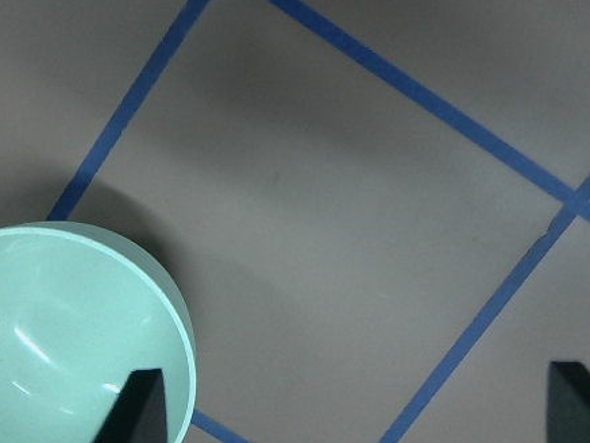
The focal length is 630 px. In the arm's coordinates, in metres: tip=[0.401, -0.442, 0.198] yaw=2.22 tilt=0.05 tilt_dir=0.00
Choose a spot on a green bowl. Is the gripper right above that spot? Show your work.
Green bowl: at (22, 328)
Going straight down, the gripper lands at: (338, 205)
Offset right in the image ≈ -0.177 m
Offset up in the image ≈ -0.065 m
Image right, in the arm's axes = (cos(yaw), sin(yaw)) = (cos(2.22), sin(2.22)) = (-0.605, 0.797)
Image up, in the arm's axes = (-sin(yaw), cos(yaw)) = (-0.797, -0.605)
Move = offset right × image right + offset up × image up = -0.177 × (-0.605, 0.797) + (-0.065) × (-0.797, -0.605) = (0.159, -0.102) m
Target = tip + move = (0.401, -0.442) + (0.159, -0.102) = (0.560, -0.544) m
Distance to move = √(0.159² + (-0.102)²) = 0.189 m
Lined up (within 0.02 m)? 0.189 ≥ 0.02, so no
